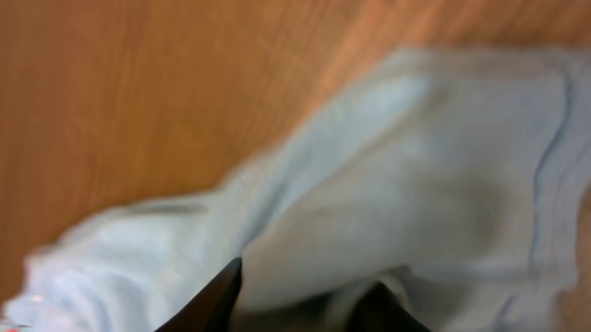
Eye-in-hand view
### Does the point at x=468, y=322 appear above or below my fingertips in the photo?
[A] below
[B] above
A

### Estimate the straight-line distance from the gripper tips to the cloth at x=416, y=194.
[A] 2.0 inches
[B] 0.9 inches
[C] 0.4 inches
A

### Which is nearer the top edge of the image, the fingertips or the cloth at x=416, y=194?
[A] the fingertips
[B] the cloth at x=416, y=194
B

